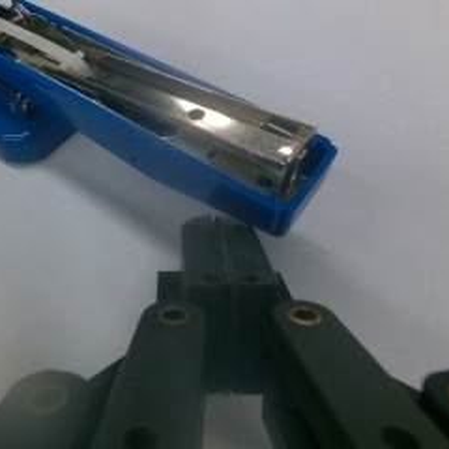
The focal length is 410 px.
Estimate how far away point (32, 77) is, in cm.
11.1
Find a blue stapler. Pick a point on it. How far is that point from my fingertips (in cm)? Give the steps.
Where the fingertips would meet: pixel (209, 247), depth ~ 11.2 cm
Blue stapler: pixel (21, 79), depth ~ 11.6 cm
Ahead = object depth - fingertip depth = 11.6 - 11.2 = 0.4 cm
Right of the fingertips ~ -5.3 cm
Down from the fingertips ~ -4.8 cm
Total distance = sqrt(ahead**2 + right**2 + down**2) = sqrt(0.4**2 + (-5.3)**2 + (-4.8)**2) = 7.2 cm
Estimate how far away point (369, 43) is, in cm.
16.9
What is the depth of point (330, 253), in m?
0.118
